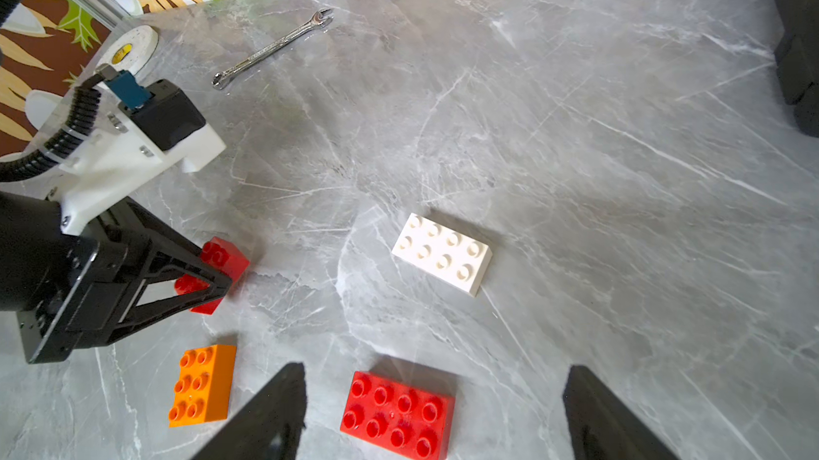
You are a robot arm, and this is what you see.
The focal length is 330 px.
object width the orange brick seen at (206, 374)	3.9 centimeters
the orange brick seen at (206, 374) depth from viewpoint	24.7 centimeters
